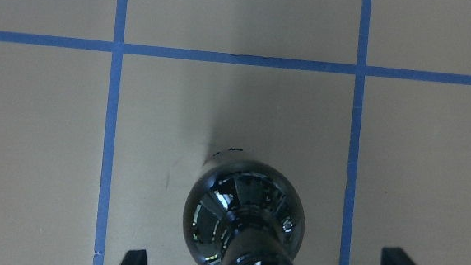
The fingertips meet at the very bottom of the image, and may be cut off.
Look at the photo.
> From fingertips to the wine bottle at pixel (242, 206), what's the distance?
Approximately 4.5 cm.
